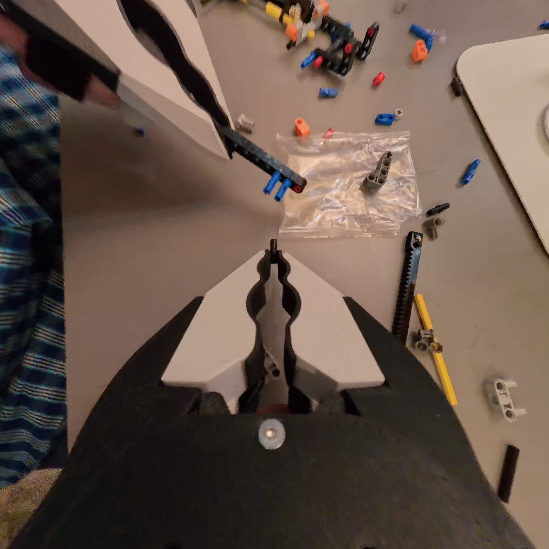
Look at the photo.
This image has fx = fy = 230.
### the depth at the spot at [246, 16]? Use centimetres. A rough figure will do.
23 cm

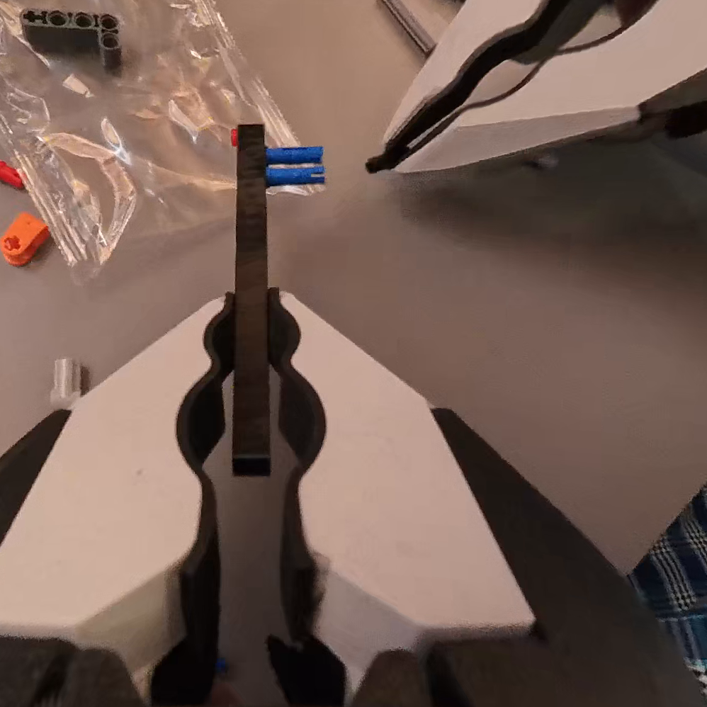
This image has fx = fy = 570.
### the depth at the spot at [415, 86]? Use centimetres. A rough figure will do.
18 cm

